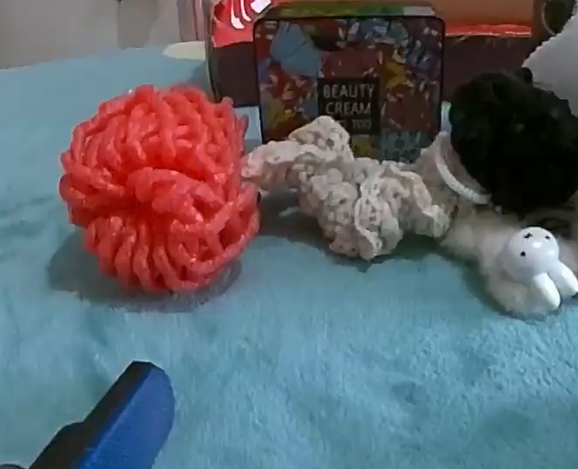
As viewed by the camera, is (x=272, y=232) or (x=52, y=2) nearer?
(x=272, y=232)

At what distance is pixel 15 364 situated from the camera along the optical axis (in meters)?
0.127

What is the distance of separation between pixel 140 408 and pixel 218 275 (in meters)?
0.063

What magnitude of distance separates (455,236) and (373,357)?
0.050 meters

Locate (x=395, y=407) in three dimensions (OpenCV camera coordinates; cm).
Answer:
(2.2, 3.7, 10.7)

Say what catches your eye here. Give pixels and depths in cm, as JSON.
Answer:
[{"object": "black fluffy pom", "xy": [521, 143], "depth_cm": 13.1}, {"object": "small white bunny", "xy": [535, 276], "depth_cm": 12.3}, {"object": "teal blanket", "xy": [392, 393], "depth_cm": 11.1}, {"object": "orange knitted ball", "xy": [160, 191], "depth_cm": 12.8}, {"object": "colourful tin", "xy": [348, 74], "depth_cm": 18.0}]

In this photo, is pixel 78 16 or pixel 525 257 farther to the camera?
pixel 78 16

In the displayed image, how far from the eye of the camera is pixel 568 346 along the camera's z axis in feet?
0.374

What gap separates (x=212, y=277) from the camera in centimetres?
15.6

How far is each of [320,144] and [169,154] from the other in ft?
0.185

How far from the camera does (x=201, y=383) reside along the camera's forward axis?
0.119 meters

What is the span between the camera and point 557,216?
5.55 inches

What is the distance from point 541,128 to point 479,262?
1.67 inches

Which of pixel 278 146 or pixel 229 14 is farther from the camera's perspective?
pixel 229 14

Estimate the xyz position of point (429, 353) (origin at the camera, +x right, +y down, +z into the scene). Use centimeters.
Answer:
(3.2, 2.8, 12.0)

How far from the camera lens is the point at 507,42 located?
0.823 feet

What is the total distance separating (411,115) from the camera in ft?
0.604

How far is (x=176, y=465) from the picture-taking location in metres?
0.099
